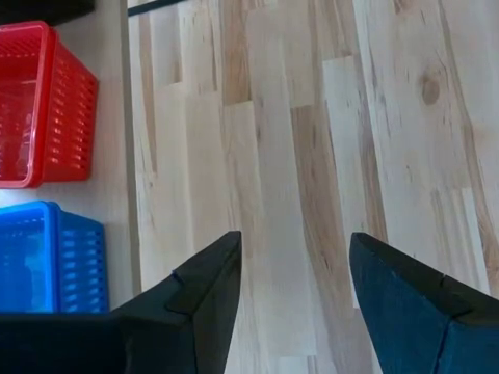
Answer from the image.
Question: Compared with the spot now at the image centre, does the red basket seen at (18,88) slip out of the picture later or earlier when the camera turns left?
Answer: later

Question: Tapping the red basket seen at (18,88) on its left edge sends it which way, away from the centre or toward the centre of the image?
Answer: toward the centre

